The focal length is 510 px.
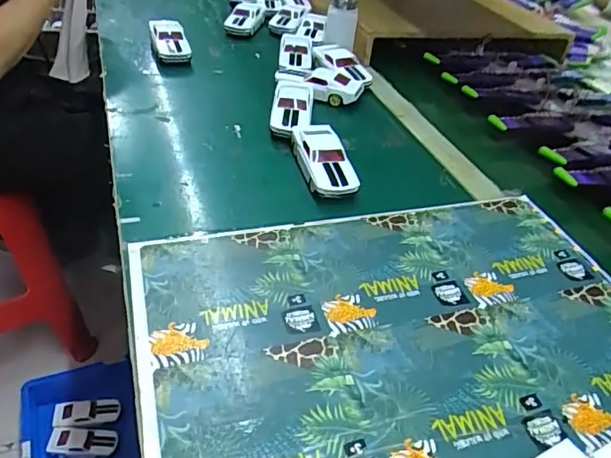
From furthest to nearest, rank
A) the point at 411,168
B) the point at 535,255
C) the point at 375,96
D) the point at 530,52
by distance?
1. the point at 530,52
2. the point at 375,96
3. the point at 411,168
4. the point at 535,255

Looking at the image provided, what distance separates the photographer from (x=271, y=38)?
95.5 centimetres

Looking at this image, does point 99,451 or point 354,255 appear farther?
point 99,451

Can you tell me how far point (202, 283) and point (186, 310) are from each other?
36 millimetres

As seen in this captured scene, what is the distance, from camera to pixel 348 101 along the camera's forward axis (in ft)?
2.479

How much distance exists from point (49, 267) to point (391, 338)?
0.836 m

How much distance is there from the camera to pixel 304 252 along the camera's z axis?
502mm

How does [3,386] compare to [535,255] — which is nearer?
[535,255]

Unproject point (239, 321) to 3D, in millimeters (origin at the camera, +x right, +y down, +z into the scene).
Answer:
(-56, 77, 429)

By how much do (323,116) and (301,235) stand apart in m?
0.268

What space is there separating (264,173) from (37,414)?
0.861m

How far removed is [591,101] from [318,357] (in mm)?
637

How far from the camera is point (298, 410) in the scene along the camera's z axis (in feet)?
1.215

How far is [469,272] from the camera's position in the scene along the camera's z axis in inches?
19.66

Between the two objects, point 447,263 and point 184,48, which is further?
point 184,48

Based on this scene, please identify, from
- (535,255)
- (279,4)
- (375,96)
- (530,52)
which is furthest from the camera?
(279,4)

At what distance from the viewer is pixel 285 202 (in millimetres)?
554

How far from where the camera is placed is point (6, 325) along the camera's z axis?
1071mm

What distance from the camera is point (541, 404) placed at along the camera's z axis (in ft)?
1.281

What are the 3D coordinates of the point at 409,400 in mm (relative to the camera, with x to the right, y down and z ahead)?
(78, 128, 383)

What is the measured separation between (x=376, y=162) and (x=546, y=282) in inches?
9.36

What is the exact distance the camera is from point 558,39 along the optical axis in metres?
0.929

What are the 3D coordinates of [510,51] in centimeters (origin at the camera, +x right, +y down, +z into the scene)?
(36.7, -31.8, 91.6)
